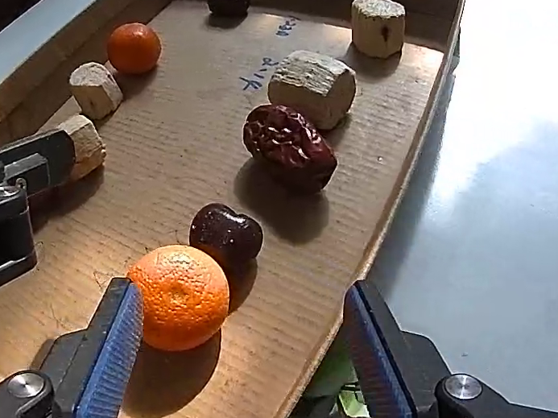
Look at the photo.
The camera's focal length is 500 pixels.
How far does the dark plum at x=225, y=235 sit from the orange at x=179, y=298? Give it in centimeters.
about 3.1 cm
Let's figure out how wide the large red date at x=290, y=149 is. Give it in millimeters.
about 24 mm
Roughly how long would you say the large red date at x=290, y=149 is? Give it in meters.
about 0.044 m
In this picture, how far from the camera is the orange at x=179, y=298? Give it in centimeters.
about 15.2 cm
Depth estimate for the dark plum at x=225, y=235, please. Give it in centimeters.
about 17.4 cm
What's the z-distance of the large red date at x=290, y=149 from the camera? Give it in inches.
about 7.6 in
